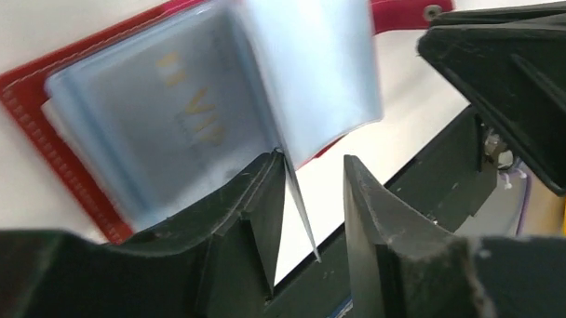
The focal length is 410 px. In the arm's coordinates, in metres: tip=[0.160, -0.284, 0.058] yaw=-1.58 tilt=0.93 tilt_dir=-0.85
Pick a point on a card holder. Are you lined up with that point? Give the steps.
Card holder: at (19, 86)
Spot straight below the gripper: (245, 130)
Offset right in the picture ≈ -0.075 m
Offset up in the picture ≈ 0.033 m
Picture right, in the arm's axes = (cos(yaw), sin(yaw)) = (cos(-1.58), sin(-1.58)) = (-0.009, -1.000)
Picture up, in the arm's axes = (-sin(yaw), cos(yaw)) = (1.000, -0.009)
Move = offset right × picture right + offset up × picture up = -0.075 × (-0.009, -1.000) + 0.033 × (1.000, -0.009) = (0.034, 0.075) m
Target = tip + move = (0.160, -0.284) + (0.034, 0.075) = (0.194, -0.209) m
Length of the move = √(0.034² + 0.075²) = 0.082 m
Lined up (within 0.02 m)? 0.082 ≥ 0.02, so no
